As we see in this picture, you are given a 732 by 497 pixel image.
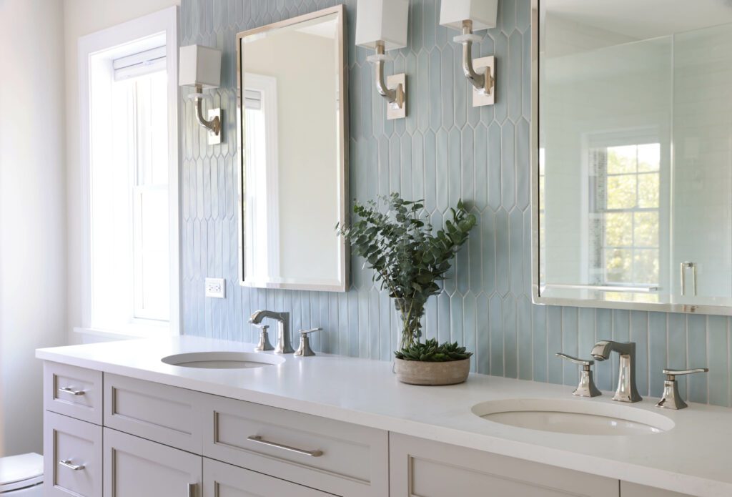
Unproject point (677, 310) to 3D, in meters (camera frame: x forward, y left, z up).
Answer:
(1.62, -0.69, -0.14)

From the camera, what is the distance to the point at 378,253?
2043mm

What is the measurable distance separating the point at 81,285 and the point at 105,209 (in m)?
0.39

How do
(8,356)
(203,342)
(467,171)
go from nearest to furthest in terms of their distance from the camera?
(467,171) < (203,342) < (8,356)

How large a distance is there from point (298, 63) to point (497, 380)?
1.24 meters

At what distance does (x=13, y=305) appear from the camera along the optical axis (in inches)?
134

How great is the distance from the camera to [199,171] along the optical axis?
2.87 metres

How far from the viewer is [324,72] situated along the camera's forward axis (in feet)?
7.75

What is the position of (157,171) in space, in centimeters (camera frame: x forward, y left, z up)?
(341, 97, 36)

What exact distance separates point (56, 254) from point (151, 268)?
19.7 inches

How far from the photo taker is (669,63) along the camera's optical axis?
5.37 feet

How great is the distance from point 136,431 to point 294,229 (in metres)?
0.81

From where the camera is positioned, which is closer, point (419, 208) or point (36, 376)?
point (419, 208)

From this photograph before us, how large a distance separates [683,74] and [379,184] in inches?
36.7

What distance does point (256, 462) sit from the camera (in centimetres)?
184

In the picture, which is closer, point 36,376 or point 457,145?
point 457,145

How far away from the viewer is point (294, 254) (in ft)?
8.10

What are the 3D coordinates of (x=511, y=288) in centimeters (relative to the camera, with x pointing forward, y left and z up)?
(193, -38, -11)

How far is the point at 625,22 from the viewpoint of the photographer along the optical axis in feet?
5.62

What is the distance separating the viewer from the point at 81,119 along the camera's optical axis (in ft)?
11.4

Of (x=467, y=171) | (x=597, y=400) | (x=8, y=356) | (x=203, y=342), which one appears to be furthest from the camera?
(x=8, y=356)

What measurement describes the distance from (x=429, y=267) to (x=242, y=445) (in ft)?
2.23

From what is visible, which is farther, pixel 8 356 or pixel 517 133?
pixel 8 356
